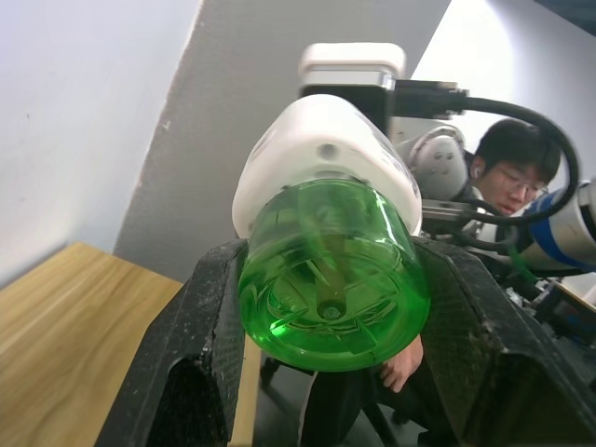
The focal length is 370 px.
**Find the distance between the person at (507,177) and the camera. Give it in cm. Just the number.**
89.1

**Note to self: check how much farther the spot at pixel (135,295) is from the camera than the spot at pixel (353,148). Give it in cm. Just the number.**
36.9

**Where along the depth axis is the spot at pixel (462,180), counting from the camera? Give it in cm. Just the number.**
25.7

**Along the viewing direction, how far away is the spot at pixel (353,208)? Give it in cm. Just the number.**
8.4

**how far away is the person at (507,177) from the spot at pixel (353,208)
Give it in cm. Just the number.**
95.8

